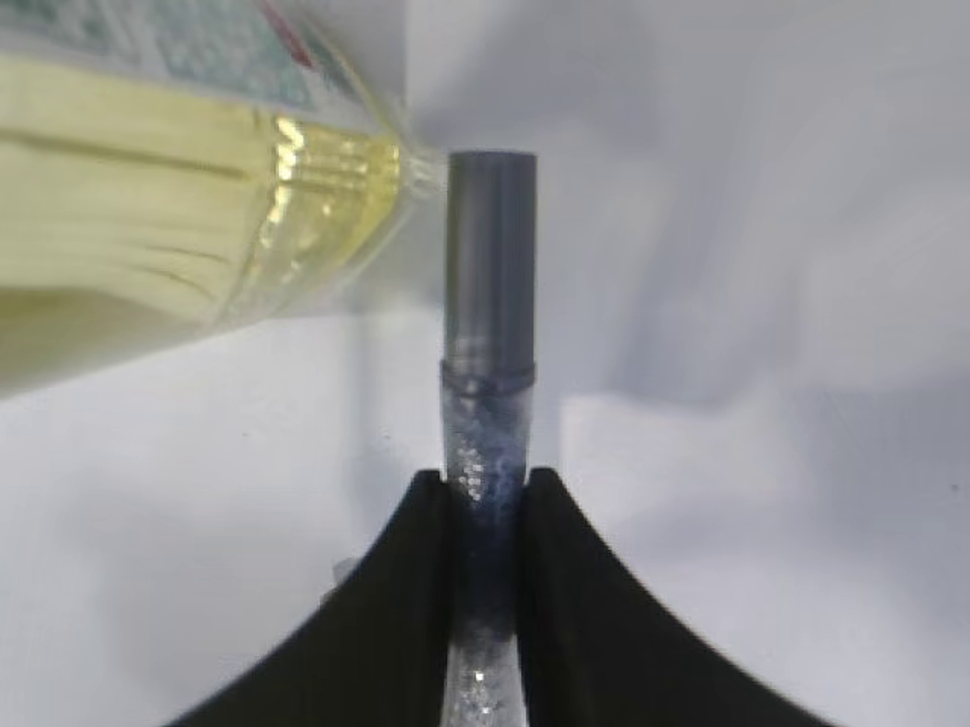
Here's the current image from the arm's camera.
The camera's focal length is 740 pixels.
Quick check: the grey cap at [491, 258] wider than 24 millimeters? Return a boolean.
False

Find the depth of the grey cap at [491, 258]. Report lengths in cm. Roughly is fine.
Approximately 10 centimeters

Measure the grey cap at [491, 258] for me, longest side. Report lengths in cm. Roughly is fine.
Approximately 3 centimeters

